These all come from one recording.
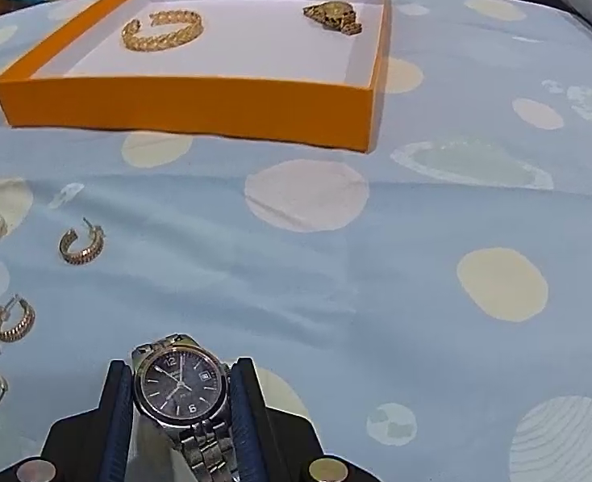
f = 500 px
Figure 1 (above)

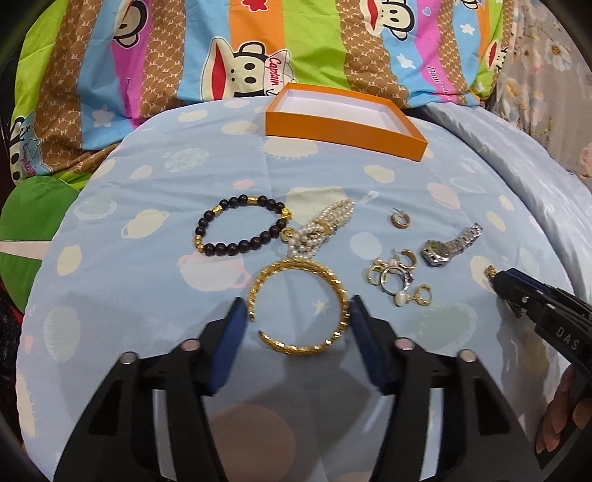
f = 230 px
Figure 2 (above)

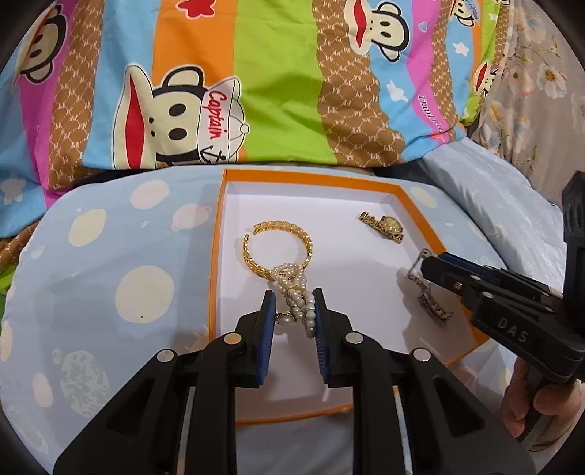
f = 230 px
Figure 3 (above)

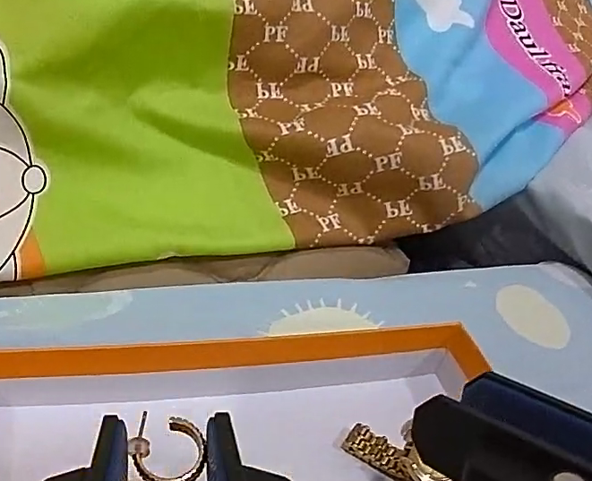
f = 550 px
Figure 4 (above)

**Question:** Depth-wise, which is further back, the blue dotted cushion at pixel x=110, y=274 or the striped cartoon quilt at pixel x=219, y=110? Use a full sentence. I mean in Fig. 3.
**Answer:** Seen from the camera, of the blue dotted cushion at pixel x=110, y=274 and the striped cartoon quilt at pixel x=219, y=110 the further one is the striped cartoon quilt.

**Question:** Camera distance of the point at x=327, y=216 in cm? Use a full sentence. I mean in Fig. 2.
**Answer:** The image puts the point at x=327, y=216 at a depth of 16.6 cm.

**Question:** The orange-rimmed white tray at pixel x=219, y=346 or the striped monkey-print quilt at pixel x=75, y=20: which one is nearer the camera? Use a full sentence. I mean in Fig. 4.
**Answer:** Of the orange-rimmed white tray at pixel x=219, y=346 and the striped monkey-print quilt at pixel x=75, y=20, the shallower in depth is the orange-rimmed white tray.

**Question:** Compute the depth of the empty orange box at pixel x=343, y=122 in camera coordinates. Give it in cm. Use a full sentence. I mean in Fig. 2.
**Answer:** The estimated depth of the empty orange box at pixel x=343, y=122 from the camera is 23.8 cm.

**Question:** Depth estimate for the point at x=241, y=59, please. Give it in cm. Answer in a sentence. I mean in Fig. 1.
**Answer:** The distance between the camera and the point at x=241, y=59 comes out to 29.6 cm.

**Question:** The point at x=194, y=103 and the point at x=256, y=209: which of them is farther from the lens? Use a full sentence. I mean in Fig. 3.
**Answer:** Of the point at x=194, y=103 and the point at x=256, y=209, the more distant from the viewpoint is the point at x=194, y=103.

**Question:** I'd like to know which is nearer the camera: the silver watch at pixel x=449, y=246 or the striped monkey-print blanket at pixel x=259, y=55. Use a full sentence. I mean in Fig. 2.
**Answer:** Checking the silver watch at pixel x=449, y=246 against the striped monkey-print blanket at pixel x=259, y=55, the one with less depth is the silver watch.

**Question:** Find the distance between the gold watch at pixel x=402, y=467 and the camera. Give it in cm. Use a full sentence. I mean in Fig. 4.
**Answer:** By my estimate, the gold watch at pixel x=402, y=467 is 19.4 cm from the camera.

